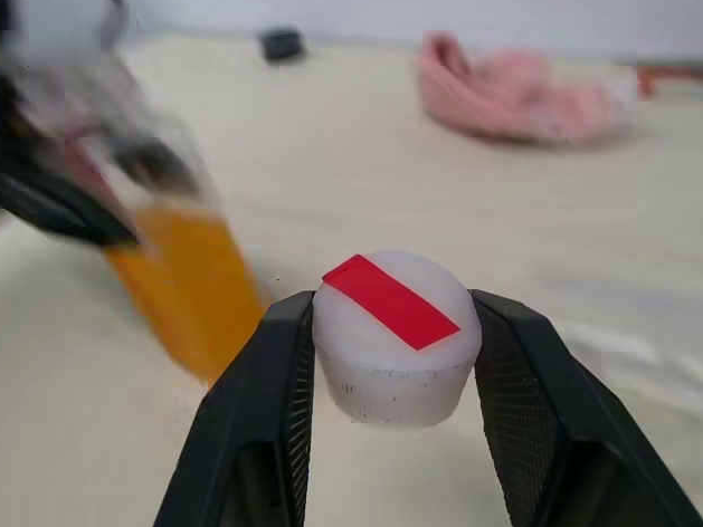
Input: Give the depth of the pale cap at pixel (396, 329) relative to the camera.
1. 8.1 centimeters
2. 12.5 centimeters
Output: 1
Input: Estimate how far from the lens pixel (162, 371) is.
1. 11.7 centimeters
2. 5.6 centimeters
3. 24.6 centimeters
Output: 3
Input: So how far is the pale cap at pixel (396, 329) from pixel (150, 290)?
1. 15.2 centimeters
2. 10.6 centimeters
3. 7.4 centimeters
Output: 1
